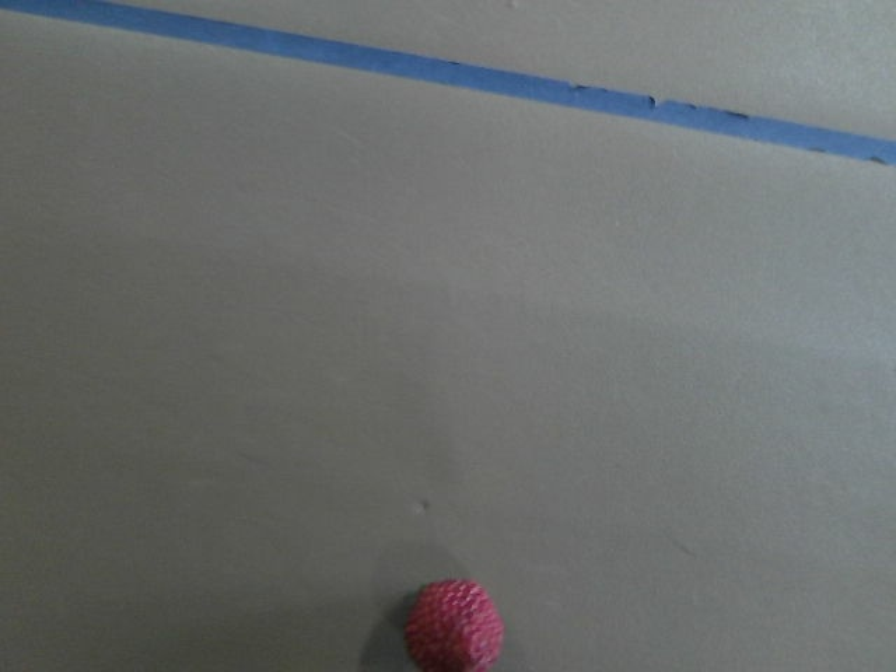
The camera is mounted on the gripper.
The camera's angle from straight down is 7 deg.
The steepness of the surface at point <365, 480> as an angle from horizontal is 0 deg.
